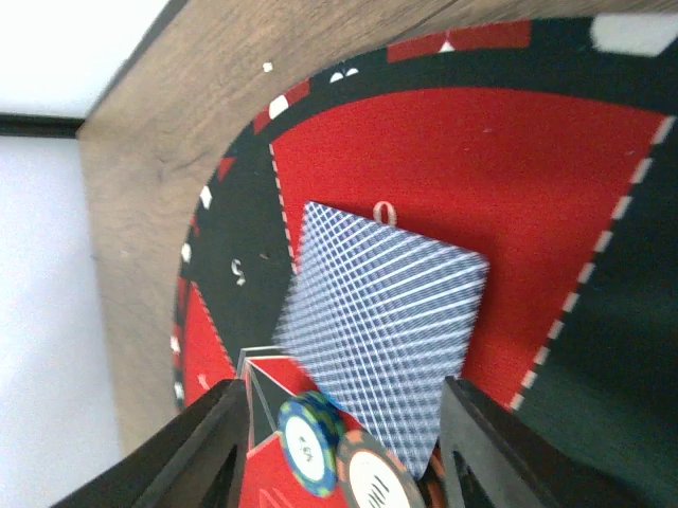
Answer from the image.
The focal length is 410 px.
How far is pixel <674, 269> located from pixel <399, 249>?
(A) 12.8 cm
(B) 3.5 cm
(C) 1.8 cm
(D) 6.7 cm
(D) 6.7 cm
How far is pixel <409, 339> located from pixel <287, 457>?
(A) 10.0 cm
(B) 20.7 cm
(A) 10.0 cm
How far is pixel <198, 47> located from pixel <609, 143>?
(A) 22.3 cm
(B) 14.5 cm
(A) 22.3 cm
What's the range from the camera to pixel <17, 225>?
(A) 60.7 cm
(B) 32.1 cm
(A) 60.7 cm
